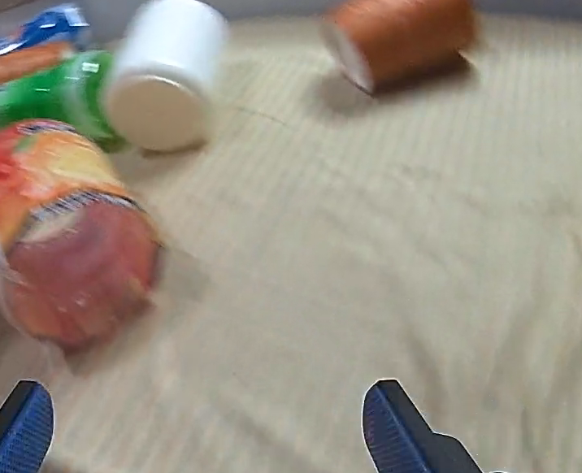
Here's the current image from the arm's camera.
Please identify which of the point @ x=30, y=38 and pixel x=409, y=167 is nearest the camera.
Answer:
pixel x=409, y=167
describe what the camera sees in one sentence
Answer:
A blurry close view of a beige cloth-like surface with several colorful containers lying on it and two dark gripper tips at the bottom edge.
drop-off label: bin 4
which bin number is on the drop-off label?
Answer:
The drop-off label says bin 4.
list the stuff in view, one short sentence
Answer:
There's a red-orange container with a printed label, a white cylinder, a green item, a blue and orange item, a copper-brown cylinder, a beige cloth and two dark gripper tips.
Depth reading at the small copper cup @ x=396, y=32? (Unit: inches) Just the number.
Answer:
11.1
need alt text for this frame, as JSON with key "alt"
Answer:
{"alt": "Blurry gripper view of colorful containers on a wrinkled beige cloth"}
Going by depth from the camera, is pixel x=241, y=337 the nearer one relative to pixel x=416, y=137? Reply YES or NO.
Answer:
YES
